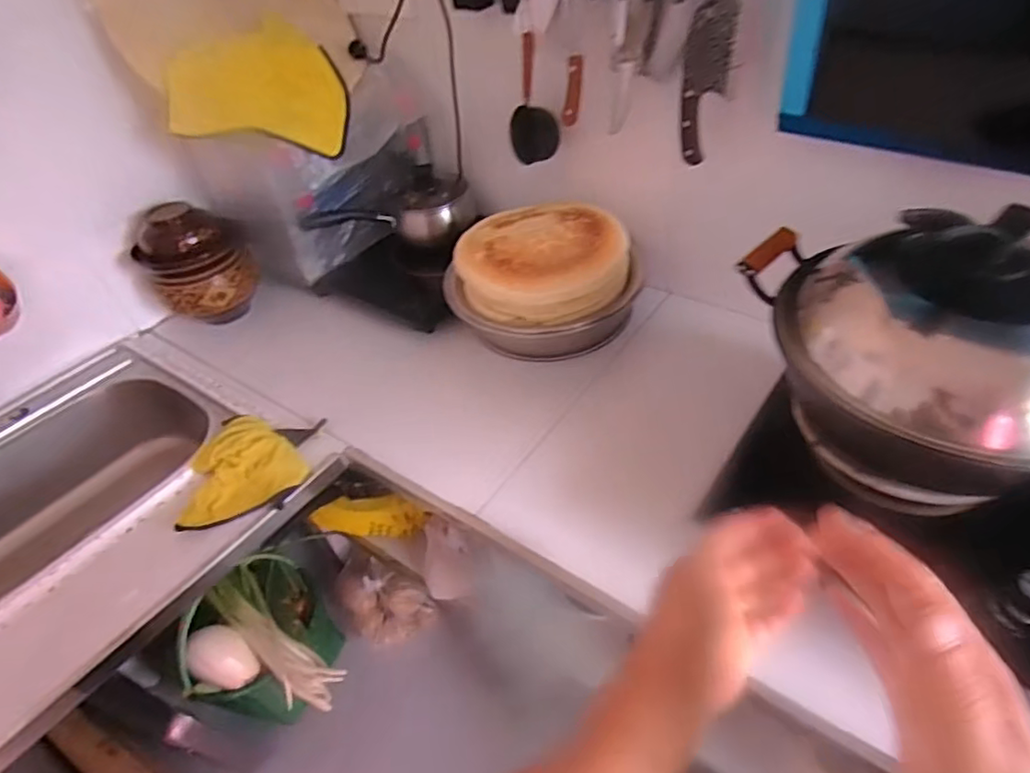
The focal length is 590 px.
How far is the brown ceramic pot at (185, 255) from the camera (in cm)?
110.6
